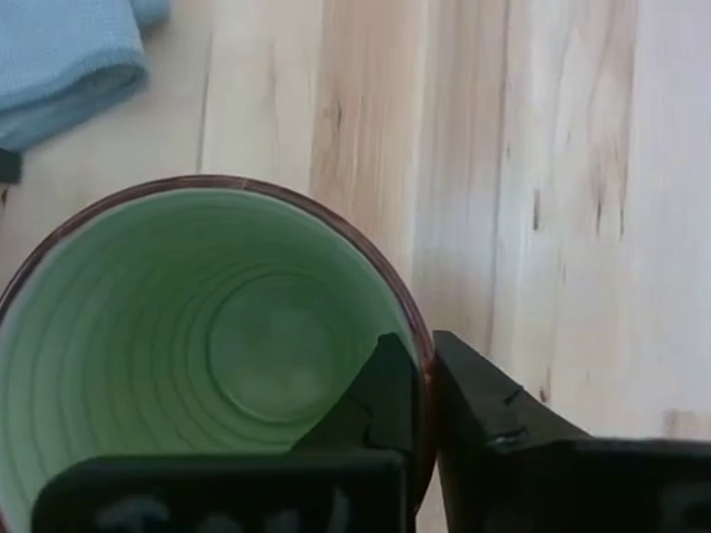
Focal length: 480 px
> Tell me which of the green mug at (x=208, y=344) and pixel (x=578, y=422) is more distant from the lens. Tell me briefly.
Pixel (x=578, y=422).
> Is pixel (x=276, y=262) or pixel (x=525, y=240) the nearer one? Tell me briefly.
Pixel (x=276, y=262) is closest.
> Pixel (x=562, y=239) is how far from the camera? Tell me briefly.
Roughly 19.8cm from the viewpoint.
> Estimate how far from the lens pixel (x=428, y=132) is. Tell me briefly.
19.7cm.
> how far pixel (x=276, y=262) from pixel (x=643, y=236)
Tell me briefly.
Close to 15.3cm.
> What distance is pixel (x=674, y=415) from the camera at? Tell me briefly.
Roughly 19.8cm.
